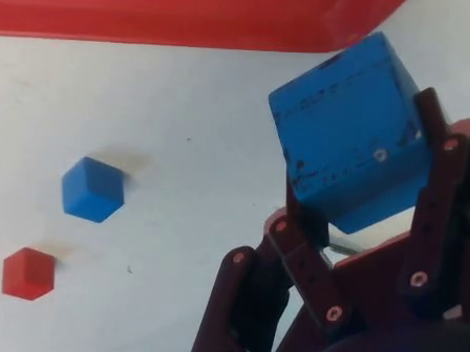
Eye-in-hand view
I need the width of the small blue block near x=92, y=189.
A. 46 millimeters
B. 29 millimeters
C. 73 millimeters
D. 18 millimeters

A.

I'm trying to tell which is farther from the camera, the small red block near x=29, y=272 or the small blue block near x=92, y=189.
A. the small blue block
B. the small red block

B.

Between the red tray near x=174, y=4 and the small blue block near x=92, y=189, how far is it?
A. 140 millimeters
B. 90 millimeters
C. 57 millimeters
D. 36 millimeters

A.

